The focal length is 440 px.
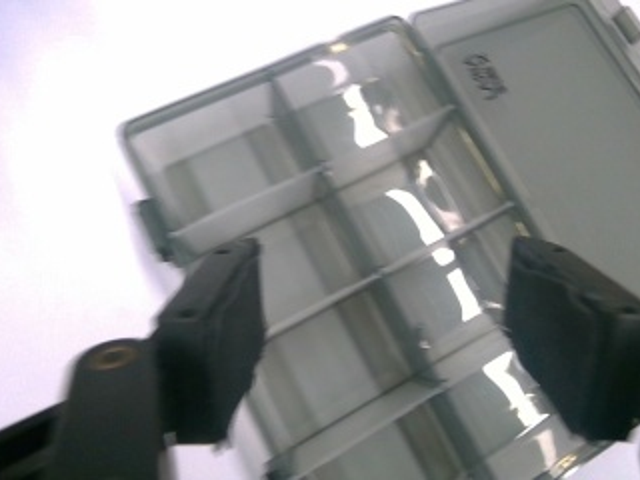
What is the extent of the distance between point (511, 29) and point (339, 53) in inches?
4.07

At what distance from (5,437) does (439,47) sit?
0.22 m

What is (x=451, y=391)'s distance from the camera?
0.20m

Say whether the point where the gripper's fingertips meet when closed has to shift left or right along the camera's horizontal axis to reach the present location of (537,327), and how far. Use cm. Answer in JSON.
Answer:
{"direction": "right", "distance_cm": 2.8}

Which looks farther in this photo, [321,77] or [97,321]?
[321,77]

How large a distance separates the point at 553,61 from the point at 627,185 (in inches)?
3.06

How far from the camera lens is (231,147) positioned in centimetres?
21.6

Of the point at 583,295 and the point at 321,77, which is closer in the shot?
the point at 583,295

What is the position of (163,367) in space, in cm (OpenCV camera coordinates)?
(-2.4, 1.9, 6.7)

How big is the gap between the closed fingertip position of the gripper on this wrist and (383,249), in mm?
98

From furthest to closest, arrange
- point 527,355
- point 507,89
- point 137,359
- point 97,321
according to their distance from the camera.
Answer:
point 507,89 > point 97,321 > point 527,355 > point 137,359

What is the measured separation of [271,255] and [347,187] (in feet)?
0.16

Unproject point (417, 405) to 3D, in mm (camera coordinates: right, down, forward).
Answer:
(42, 72, 187)

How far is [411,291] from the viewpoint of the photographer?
0.20m

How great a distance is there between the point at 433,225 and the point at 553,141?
0.259ft

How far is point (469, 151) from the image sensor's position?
218 millimetres

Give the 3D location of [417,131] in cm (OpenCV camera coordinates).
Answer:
(4.2, -4.7, 18.6)

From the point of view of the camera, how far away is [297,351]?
0.645 feet

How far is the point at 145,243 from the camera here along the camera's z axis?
206mm

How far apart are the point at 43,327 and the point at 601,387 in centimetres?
21.0

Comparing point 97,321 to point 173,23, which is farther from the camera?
point 173,23

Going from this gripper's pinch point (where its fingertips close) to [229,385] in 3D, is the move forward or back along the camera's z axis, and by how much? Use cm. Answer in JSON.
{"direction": "back", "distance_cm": 3.7}

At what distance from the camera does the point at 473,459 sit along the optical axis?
19.1 cm

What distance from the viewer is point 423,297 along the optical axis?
205 mm

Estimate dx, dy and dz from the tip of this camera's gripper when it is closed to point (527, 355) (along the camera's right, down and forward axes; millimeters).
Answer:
(28, 18, -22)

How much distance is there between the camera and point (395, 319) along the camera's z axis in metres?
0.20

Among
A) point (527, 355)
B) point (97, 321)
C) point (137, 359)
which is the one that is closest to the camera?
point (137, 359)
